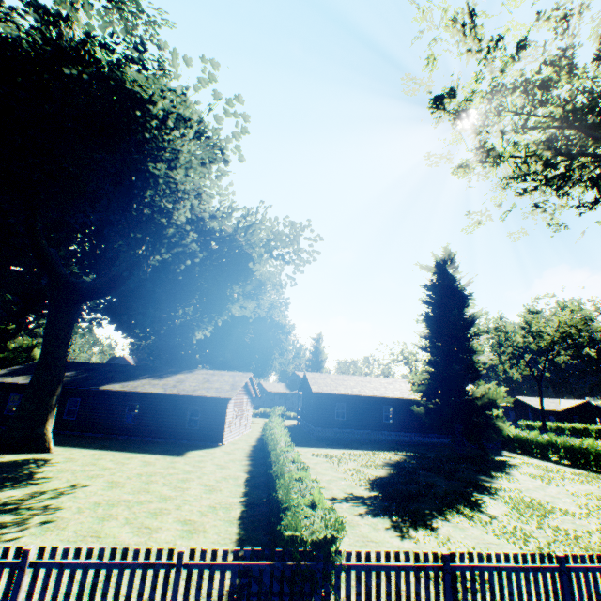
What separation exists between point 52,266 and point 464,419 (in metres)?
32.9

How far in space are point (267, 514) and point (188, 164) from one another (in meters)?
16.9

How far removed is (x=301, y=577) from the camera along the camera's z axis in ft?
17.9

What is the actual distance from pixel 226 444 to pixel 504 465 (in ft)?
70.1

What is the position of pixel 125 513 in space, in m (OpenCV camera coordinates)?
(-5.86, 7.11, 10.05)

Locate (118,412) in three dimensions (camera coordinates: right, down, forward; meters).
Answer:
(-14.42, 8.90, 23.84)

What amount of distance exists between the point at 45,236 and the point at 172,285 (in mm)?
9160

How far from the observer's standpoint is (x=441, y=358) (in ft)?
97.7

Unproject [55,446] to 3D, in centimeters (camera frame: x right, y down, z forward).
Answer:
(-1551, 926, 1905)

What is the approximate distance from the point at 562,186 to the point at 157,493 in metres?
21.7

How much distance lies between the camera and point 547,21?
32.9 feet

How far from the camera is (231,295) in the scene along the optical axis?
22859 mm

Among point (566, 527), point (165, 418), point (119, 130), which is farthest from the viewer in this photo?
point (165, 418)

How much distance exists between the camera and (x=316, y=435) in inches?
1293

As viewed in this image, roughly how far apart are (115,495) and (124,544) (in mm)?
4256

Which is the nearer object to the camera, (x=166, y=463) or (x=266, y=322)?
(x=166, y=463)

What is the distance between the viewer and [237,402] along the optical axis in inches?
1037

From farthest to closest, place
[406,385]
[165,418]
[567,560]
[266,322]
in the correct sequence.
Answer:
[266,322] > [406,385] > [165,418] > [567,560]

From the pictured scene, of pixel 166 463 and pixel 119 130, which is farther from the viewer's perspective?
pixel 166 463

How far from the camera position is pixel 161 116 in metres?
14.0

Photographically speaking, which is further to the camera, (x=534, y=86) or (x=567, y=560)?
(x=534, y=86)

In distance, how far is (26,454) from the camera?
16.5 m

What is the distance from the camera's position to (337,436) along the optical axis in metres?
33.2
